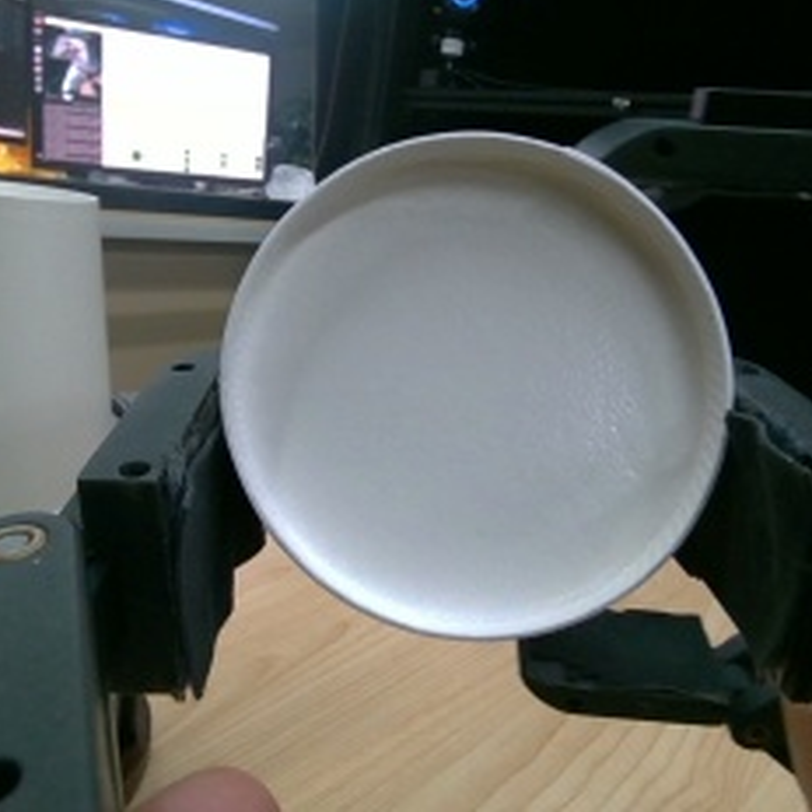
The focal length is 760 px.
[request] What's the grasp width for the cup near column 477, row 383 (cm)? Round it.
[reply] Roughly 6 cm.
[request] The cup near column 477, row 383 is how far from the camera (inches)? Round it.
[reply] 3 in or so.
